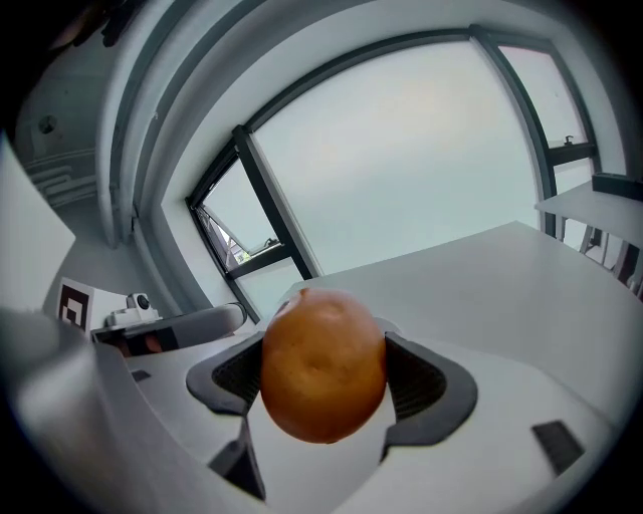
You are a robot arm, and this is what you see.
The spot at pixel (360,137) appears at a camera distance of 0.652 metres.
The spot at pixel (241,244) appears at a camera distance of 1.504 metres.
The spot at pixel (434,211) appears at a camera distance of 0.680 metres.
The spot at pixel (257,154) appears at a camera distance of 0.796 metres.
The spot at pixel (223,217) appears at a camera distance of 1.285 metres.
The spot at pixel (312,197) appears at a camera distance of 0.865 metres.
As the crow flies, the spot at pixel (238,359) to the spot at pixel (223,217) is 1.582 metres.
